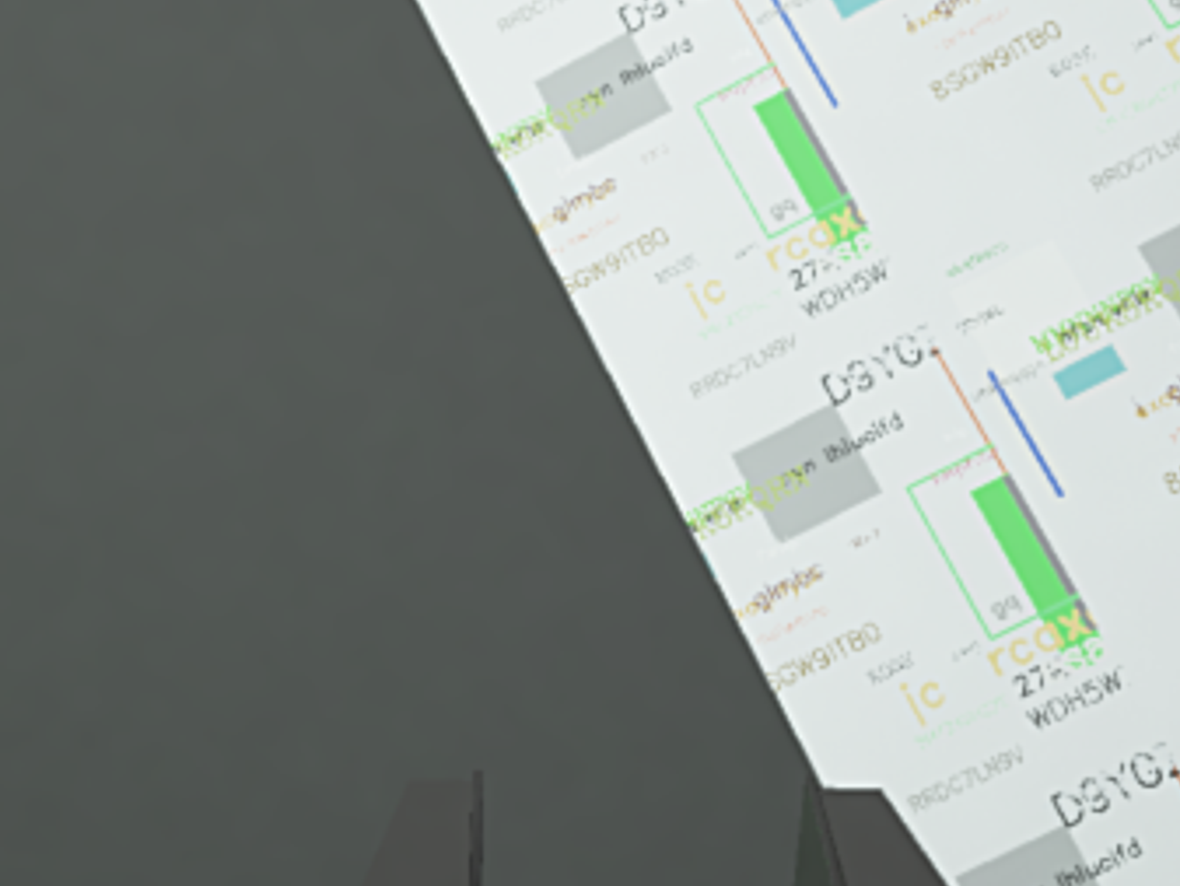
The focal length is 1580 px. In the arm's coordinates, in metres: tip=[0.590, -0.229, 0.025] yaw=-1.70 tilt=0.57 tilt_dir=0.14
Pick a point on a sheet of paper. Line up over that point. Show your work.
Sheet of paper: pixel (1132, 232)
Spot straight below the gripper: (712, 705)
Gap right in the image ≈ 0.061 m
Gap up in the image ≈ 0.068 m
Image right, in the arm's axes = (cos(yaw), sin(yaw)) = (cos(-1.70), sin(-1.70)) = (-0.129, -0.992)
Image up, in the arm's axes = (-sin(yaw), cos(yaw)) = (0.992, -0.129)
Move = gap right × image right + gap up × image up = 0.061 × (-0.129, -0.992) + 0.068 × (0.992, -0.129) = (0.060, -0.069) m
Target = tip + move = (0.590, -0.229) + (0.060, -0.069) = (0.650, -0.298) m
Distance to move = √(0.060² + (-0.069)²) = 0.091 m
Lined up before moving (within 0.02 m)? 0.091 ≥ 0.02, so no
